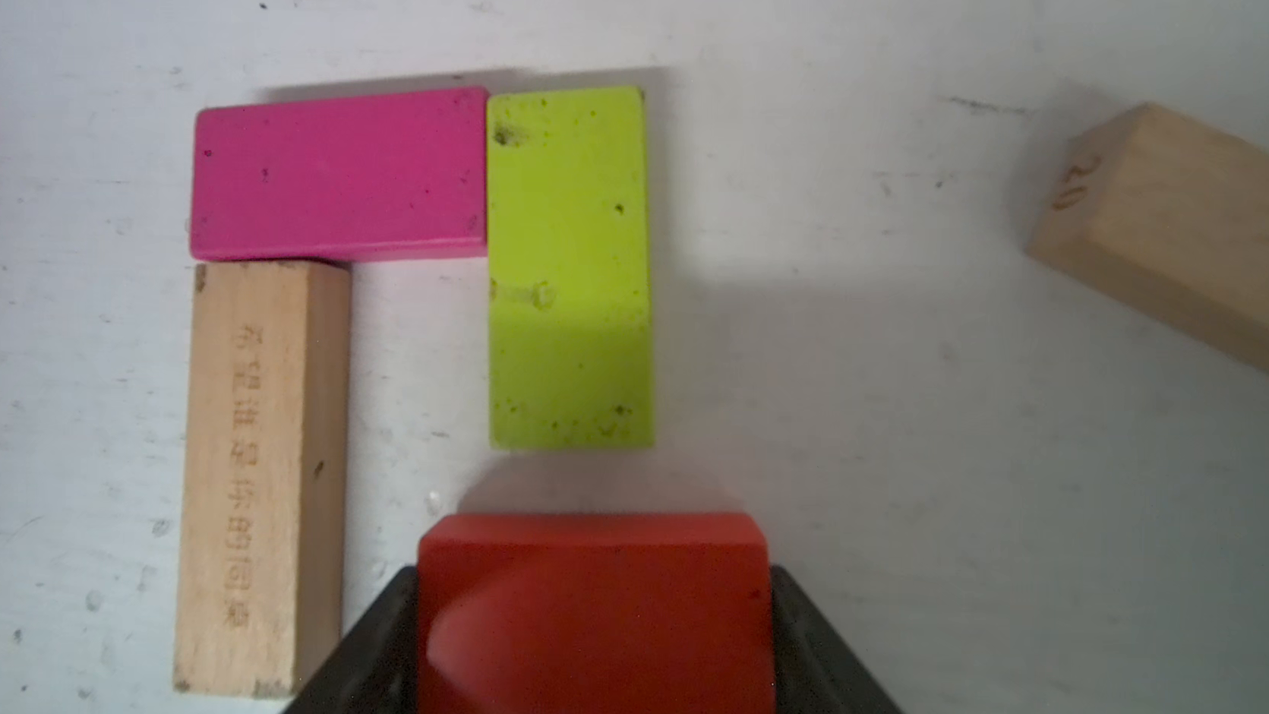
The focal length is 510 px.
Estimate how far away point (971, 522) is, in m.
0.095
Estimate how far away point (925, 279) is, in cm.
9.9
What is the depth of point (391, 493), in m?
0.107
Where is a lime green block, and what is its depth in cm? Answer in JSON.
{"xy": [569, 261], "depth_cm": 9.2}
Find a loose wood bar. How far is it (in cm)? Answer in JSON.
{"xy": [1194, 238], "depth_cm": 8.3}
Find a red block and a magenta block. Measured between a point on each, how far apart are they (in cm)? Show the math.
Red block: pixel (595, 621), depth ≈ 8.4 cm
Magenta block: pixel (340, 172), depth ≈ 9.8 cm
Difference in the image plane ≈ 8.7 cm
Depth difference = 9.8 − 8.4 = 1.4 cm
Total distance = √(difference in the image plane² + depth difference²) = √(8.7² + 1.4²) = 8.8 cm
